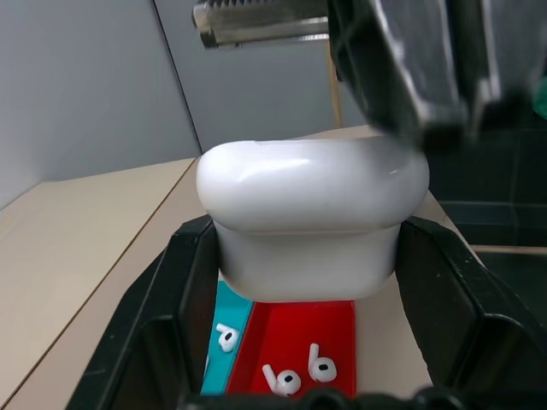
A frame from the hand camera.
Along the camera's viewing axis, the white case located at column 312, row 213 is 71 millimetres out.
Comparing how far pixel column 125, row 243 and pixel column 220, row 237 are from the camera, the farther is pixel column 125, row 243.
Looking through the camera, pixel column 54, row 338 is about 311 millimetres away.
